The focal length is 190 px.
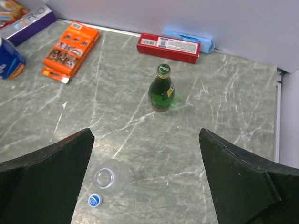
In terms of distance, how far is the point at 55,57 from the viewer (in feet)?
1.874

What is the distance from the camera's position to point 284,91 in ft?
1.886

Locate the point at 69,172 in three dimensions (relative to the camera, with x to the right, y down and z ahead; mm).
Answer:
(-47, 35, 110)

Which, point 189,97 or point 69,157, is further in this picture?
point 189,97

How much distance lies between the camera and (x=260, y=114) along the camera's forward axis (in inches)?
20.97

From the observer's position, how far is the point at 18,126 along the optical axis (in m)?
0.534

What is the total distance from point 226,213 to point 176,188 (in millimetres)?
408

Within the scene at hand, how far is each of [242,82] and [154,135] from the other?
1.038 ft

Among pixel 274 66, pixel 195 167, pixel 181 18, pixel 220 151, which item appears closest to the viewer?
pixel 220 151

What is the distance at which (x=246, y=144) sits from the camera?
0.507 m

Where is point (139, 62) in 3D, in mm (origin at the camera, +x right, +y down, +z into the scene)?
(-31, -155, 589)

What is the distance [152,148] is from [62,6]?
21.47 inches

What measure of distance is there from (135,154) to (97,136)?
116 mm

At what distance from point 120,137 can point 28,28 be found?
0.468 m

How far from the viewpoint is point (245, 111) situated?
0.535 metres

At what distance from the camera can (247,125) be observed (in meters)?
0.524

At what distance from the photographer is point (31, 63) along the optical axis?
0.596m

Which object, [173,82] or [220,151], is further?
[173,82]

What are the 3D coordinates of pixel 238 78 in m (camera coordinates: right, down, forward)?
(0.274, -0.105, 0.569)

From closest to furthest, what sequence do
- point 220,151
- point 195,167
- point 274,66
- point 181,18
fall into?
point 220,151 < point 195,167 < point 181,18 < point 274,66

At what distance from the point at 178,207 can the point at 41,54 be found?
615mm

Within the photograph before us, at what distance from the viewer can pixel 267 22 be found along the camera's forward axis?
1.507ft

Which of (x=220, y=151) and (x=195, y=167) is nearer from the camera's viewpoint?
(x=220, y=151)
